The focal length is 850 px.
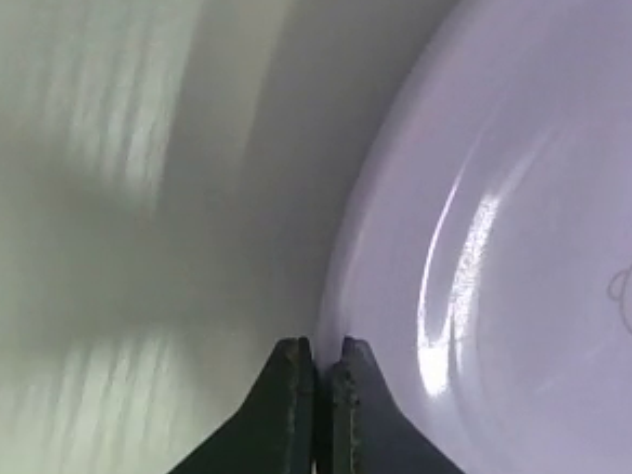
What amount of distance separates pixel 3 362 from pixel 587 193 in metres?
0.110

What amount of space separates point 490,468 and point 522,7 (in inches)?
3.72

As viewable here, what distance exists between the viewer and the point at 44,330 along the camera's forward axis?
0.134m

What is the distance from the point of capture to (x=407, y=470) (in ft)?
0.286

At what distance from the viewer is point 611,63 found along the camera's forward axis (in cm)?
15.5

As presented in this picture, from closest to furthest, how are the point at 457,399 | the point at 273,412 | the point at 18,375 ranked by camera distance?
1. the point at 273,412
2. the point at 18,375
3. the point at 457,399

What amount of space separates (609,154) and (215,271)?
7.9 centimetres

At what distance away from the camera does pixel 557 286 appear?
0.170 metres

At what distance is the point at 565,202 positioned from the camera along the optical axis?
0.163 metres

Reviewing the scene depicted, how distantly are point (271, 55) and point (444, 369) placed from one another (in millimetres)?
69

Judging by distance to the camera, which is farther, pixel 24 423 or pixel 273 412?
pixel 24 423

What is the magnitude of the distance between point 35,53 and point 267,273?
0.186 ft

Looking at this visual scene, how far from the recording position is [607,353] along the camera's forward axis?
183 millimetres

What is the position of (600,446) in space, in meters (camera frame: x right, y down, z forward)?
(0.065, 0.048, 0.193)

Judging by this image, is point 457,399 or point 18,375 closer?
point 18,375

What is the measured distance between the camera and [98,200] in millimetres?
131

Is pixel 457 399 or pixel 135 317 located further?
pixel 457 399

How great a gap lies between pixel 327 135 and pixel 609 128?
0.055 meters

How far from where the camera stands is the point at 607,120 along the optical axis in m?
0.159

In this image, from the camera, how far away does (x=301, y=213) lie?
0.500 feet

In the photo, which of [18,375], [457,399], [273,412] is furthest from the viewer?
[457,399]

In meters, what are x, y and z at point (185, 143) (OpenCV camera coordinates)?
(-0.021, -0.015, 0.135)

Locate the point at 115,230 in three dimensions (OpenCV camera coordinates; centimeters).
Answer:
(-3.2, -0.1, 13.4)
